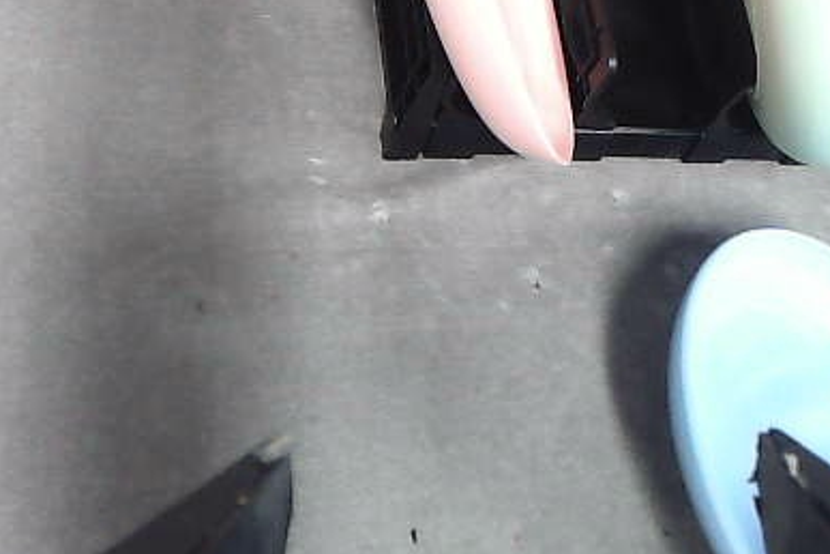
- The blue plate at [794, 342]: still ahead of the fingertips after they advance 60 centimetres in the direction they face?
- No.
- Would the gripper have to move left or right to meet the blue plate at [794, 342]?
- Right.
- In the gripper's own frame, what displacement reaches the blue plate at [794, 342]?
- 12.9 centimetres to the right, 14.5 centimetres down, 31.9 centimetres forward.
